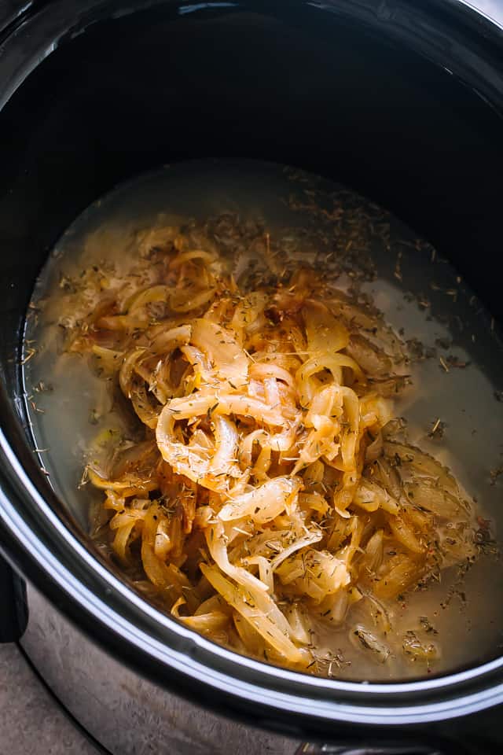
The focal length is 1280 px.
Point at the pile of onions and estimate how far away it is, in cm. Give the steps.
Pixel: (258, 450)
Opposite edges: (139, 239), (384, 661)
Apparent size = sqrt((384 - 139)**2 + (661 - 239)**2) = 488 px
Actual size ~ 19.0 cm
Distance = focal length * actual size / apparent size = 1280 * 19.0 / 488 = 49.8 cm
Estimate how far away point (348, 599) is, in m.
0.485
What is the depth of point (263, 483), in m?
0.487
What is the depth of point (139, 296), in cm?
53.9
